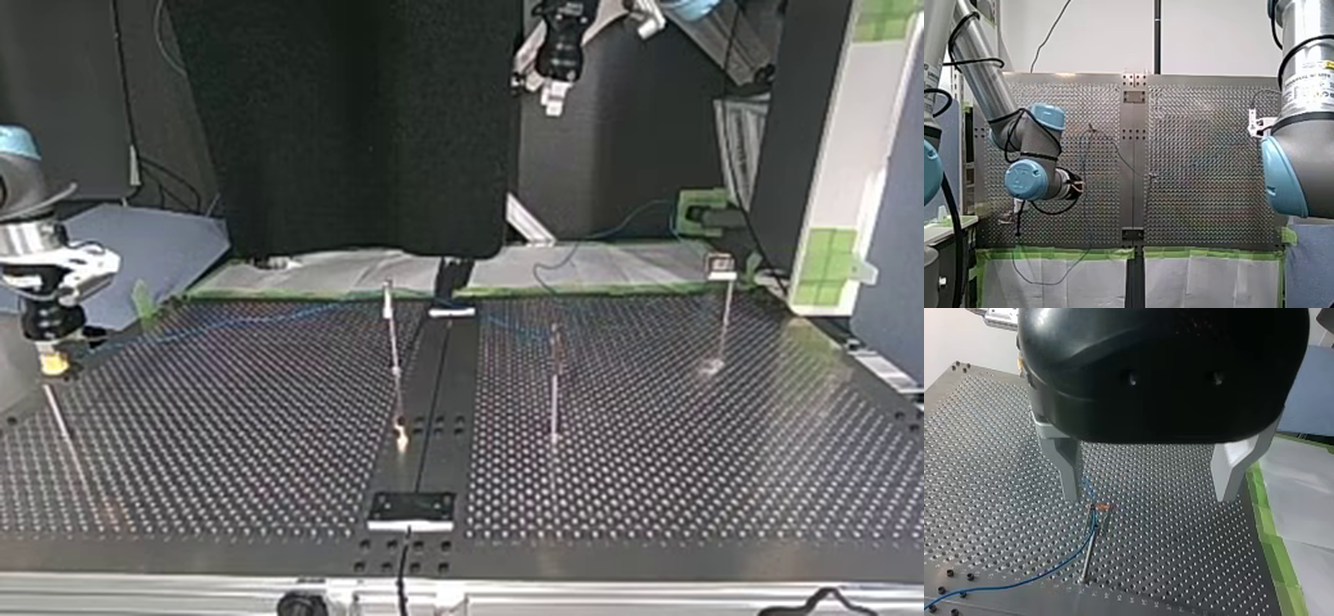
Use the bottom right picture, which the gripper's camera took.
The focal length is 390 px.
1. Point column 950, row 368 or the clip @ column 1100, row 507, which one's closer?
The clip @ column 1100, row 507.
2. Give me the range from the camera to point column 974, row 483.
73.1 centimetres.
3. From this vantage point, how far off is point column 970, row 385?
100.6 centimetres.
